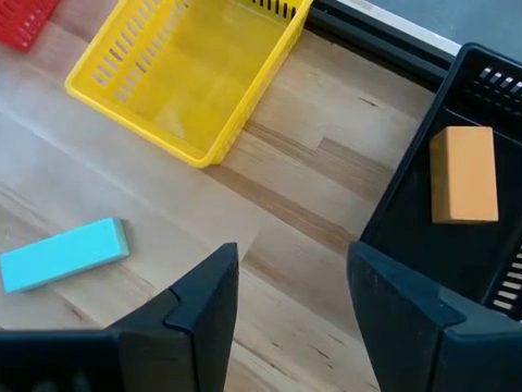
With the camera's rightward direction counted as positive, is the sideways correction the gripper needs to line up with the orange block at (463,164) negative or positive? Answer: positive
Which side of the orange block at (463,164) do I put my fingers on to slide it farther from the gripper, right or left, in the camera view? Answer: left
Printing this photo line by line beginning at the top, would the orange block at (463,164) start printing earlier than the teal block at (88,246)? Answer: yes
